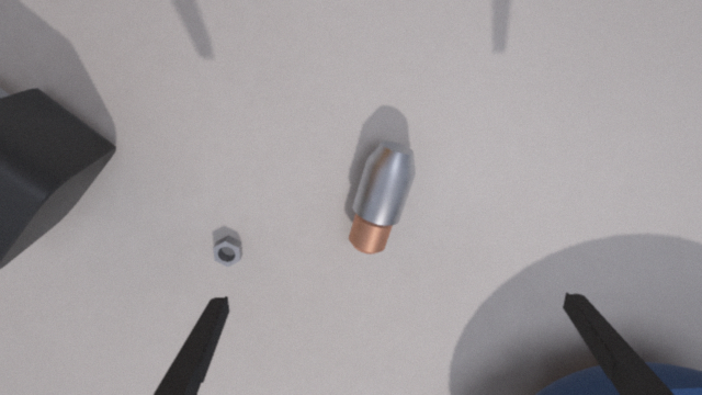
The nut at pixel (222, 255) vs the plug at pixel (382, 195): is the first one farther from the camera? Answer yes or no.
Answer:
yes
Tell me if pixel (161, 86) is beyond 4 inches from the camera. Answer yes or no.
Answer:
yes
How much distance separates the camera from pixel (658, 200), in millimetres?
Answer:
175
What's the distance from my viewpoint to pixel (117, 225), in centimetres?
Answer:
17.9
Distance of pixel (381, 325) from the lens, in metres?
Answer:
0.197
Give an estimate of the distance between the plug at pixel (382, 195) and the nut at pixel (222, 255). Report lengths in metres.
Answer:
0.068
